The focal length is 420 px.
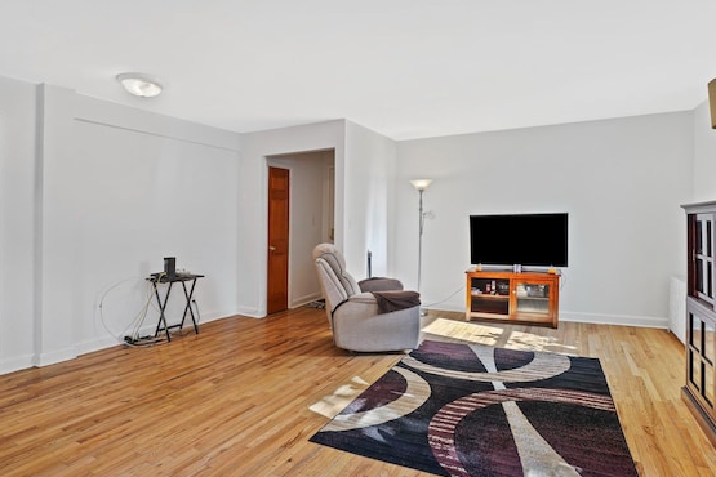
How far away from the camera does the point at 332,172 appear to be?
23.5 feet

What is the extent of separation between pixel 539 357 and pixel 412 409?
5.69ft

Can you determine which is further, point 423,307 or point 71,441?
point 423,307

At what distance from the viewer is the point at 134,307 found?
181 inches

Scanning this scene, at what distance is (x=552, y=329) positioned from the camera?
201 inches

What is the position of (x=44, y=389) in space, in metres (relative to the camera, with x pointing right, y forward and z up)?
(-2.37, 3.19, -1.15)

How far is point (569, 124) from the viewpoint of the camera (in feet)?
17.7

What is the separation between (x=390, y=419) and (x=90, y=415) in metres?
1.96

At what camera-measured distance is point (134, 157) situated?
4.50 metres

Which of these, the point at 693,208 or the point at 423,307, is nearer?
the point at 693,208

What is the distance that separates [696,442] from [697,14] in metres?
2.49

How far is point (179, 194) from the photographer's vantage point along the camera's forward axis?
16.5ft

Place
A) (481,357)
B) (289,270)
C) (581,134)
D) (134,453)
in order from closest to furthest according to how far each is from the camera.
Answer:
(134,453) < (481,357) < (581,134) < (289,270)

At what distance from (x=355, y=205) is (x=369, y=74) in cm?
200

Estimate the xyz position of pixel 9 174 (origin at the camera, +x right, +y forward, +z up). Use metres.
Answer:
(-2.95, 3.51, 0.54)

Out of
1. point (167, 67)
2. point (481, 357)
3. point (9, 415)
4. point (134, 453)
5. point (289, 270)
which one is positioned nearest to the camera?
point (134, 453)

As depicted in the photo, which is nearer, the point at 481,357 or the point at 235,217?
the point at 481,357

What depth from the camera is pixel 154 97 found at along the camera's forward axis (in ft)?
12.7

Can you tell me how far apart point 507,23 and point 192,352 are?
382cm

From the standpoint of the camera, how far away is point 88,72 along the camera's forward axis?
3.39 meters

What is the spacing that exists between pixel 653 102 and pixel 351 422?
14.6 ft

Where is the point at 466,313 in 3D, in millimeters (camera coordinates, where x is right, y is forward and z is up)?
(1420, 5655, -989)

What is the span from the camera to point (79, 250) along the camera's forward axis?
158 inches
